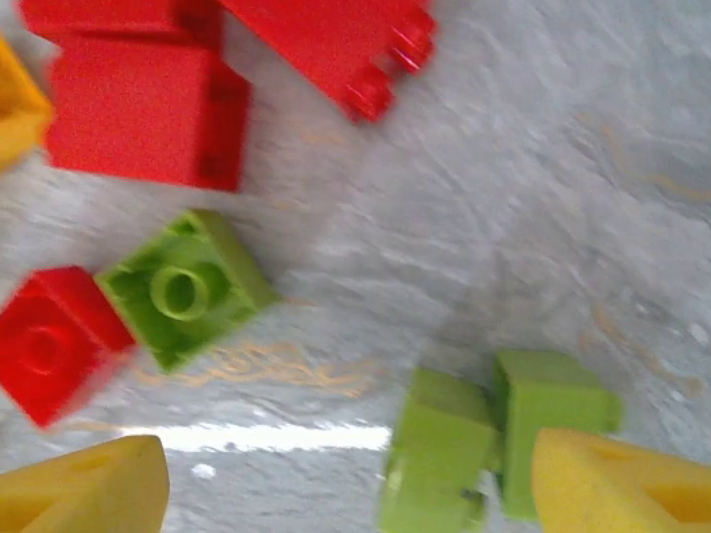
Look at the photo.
Input: Suppose the lime green lego seen at (193, 284) and the red block seen at (58, 342) trade spots. Would the lime green lego seen at (193, 284) then be the one farther right in the image?
A) no B) yes
Output: A) no
Input: Between the claim that the lime green lego seen at (193, 284) is further left than the red block seen at (58, 342) and the claim that the red block seen at (58, 342) is further left than the lime green lego seen at (193, 284), which is correct, the first claim or the second claim?
A) the first claim B) the second claim
Output: B) the second claim
